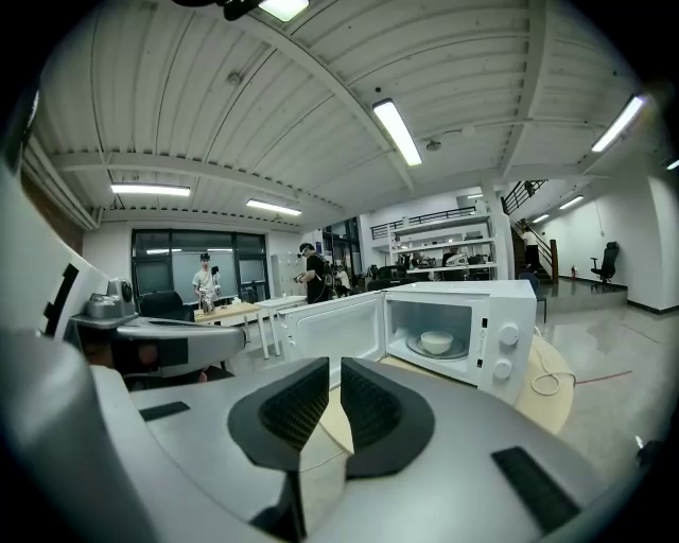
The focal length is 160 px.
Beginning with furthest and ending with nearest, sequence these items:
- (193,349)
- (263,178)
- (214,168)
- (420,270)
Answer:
1. (420,270)
2. (263,178)
3. (214,168)
4. (193,349)

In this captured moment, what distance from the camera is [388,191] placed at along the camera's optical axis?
340.2 cm

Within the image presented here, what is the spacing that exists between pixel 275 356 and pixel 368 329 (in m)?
2.13

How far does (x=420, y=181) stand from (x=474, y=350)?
3.76m

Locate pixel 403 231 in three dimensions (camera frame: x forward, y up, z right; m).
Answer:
(2.996, 0.909, 1.333)

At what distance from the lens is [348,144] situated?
1900 millimetres

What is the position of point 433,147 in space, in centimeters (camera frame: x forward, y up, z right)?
(148.7, 159.6, 119.1)

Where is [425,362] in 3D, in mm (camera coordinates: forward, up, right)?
(422, -258, 273)

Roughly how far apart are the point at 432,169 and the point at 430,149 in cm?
122.6

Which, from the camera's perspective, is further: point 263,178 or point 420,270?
point 420,270

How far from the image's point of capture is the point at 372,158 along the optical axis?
2.22m

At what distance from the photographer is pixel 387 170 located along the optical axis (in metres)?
2.56

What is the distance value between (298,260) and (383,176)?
319.9 cm

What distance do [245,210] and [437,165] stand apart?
4.28m

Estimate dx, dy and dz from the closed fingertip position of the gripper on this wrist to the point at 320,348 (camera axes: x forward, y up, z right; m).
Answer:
(0.302, -0.136, -0.034)

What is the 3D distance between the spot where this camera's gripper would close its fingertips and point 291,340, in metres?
0.29

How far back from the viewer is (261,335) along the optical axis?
6.848ft

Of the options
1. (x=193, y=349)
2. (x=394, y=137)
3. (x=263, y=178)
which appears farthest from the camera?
(x=263, y=178)

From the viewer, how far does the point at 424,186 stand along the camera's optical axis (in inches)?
116.83

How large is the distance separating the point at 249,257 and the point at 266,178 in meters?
2.51

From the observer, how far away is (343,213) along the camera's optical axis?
4221 millimetres

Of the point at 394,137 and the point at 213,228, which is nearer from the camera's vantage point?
the point at 394,137

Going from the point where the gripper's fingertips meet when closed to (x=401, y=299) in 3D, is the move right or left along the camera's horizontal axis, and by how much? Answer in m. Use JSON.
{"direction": "right", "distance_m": 0.215}

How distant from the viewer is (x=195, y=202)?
252.0 cm

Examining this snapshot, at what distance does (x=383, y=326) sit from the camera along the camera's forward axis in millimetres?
556

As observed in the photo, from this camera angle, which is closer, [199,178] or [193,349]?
[193,349]

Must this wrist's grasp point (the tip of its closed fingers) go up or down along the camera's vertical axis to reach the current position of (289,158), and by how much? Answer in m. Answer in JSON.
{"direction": "up", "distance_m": 1.833}
